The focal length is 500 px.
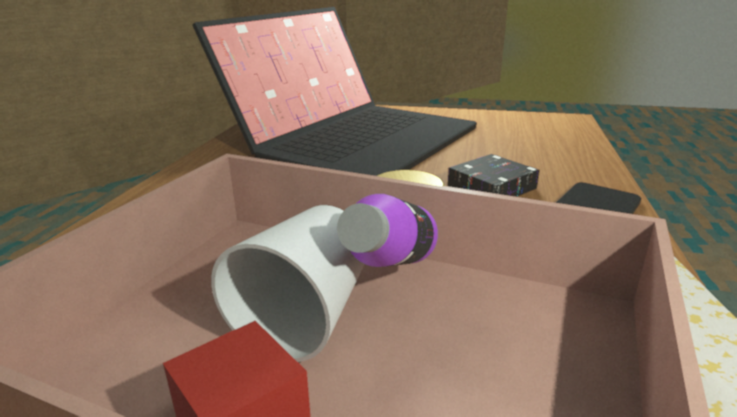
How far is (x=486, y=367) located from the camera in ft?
1.108

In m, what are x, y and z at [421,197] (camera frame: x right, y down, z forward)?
(0.047, -0.010, 0.440)

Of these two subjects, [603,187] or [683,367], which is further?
[603,187]

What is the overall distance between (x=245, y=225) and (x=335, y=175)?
127 millimetres

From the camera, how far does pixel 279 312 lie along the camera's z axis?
0.376 m

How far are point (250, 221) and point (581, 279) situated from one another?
327 mm

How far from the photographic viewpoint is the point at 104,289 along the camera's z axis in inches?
15.54

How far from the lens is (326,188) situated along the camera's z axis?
476 mm

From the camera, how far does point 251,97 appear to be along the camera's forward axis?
731 millimetres

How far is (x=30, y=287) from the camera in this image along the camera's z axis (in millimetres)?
338

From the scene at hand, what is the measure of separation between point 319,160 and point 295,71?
0.680 ft

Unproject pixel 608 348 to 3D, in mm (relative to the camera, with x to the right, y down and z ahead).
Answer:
(169, 99, 353)

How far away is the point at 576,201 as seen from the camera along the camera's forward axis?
0.560 m

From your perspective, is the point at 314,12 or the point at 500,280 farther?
the point at 314,12

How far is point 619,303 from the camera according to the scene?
40.0 cm

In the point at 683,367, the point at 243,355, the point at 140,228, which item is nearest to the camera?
the point at 683,367

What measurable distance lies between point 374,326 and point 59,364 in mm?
220
